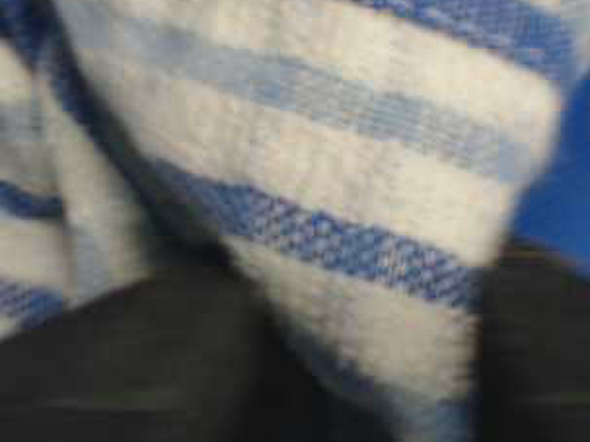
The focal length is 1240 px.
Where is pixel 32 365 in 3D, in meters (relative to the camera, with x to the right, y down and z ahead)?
(-0.021, 0.011, 0.098)

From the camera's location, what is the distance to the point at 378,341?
11.4 centimetres

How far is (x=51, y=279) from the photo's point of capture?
134 mm

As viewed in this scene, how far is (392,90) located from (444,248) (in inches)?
0.60

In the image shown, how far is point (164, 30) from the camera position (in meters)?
0.117

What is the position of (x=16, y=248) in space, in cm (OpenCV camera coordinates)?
(-3.0, 0.3, 13.4)

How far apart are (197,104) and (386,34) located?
1.9cm

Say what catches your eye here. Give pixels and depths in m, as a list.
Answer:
- towel (298,69): 0.113 m

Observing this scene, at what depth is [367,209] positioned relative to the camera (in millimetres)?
112

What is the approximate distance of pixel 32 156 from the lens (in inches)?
5.39

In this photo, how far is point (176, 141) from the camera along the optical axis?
11.6 centimetres

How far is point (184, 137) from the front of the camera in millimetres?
116

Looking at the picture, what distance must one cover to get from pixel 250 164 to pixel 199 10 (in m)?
0.015

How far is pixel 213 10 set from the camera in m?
0.116
